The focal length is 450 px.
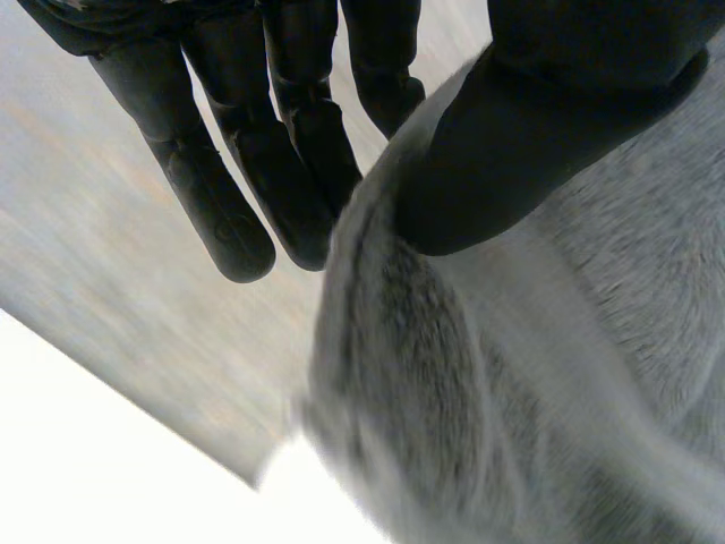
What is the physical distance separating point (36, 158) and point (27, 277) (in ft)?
0.549

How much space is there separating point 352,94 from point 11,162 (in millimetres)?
490

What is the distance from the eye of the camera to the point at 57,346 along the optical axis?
64.6 centimetres

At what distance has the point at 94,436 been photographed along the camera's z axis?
0.553 metres

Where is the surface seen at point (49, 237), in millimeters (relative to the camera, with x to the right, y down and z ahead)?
(-445, -54, 624)

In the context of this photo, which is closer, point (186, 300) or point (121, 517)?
point (121, 517)

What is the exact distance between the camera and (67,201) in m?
0.622

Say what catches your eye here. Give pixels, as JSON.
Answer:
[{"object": "towel", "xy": [509, 384]}]

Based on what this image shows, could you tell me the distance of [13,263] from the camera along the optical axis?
24.33 inches

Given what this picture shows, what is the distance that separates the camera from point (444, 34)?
725 millimetres

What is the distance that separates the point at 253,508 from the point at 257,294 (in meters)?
0.326

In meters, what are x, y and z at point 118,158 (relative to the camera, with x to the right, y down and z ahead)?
(-0.350, -0.168, 0.629)

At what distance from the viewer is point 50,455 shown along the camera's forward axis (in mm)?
480

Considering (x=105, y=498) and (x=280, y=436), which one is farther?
(x=280, y=436)

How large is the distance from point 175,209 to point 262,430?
15.33 inches

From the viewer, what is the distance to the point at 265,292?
71.8cm

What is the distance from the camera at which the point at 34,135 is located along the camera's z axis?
598 mm

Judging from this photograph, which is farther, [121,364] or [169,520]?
[121,364]
